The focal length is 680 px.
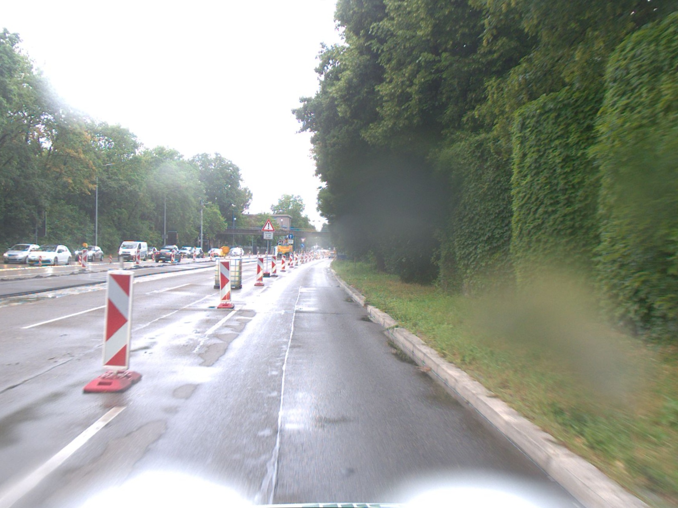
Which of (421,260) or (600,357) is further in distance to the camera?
(421,260)

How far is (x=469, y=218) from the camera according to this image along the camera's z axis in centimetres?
1876

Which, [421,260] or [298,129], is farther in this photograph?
[298,129]

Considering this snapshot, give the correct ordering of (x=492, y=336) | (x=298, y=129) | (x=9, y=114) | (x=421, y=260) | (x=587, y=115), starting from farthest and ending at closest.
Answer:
(x=9, y=114) → (x=298, y=129) → (x=421, y=260) → (x=587, y=115) → (x=492, y=336)

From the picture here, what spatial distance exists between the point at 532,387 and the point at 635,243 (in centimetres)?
267

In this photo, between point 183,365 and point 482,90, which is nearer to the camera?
point 183,365

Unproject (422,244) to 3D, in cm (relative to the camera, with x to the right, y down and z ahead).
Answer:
(322, -34, 2664)

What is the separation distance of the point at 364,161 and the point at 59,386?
880 inches

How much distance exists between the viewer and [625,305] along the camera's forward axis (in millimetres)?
10250

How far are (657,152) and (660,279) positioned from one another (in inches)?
87.2

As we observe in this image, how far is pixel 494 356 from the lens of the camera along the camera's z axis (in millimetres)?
8487

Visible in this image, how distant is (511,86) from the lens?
17.0 metres

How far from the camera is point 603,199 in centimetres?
1273

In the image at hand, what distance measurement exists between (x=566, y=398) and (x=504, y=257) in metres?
11.9

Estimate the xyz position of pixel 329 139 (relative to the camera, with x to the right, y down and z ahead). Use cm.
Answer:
(-38, -426, 2672)

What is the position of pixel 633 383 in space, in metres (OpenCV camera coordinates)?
(2.92, 1.22, 6.87)

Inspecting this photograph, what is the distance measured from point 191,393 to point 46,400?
1.52 meters

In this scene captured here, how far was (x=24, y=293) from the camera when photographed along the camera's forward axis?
21778 millimetres

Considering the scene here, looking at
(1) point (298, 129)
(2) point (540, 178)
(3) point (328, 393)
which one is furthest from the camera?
(1) point (298, 129)

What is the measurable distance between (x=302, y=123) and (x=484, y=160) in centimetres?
1276

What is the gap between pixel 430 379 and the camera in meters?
8.29

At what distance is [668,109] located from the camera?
9.56 meters

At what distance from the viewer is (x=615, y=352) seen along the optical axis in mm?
7854
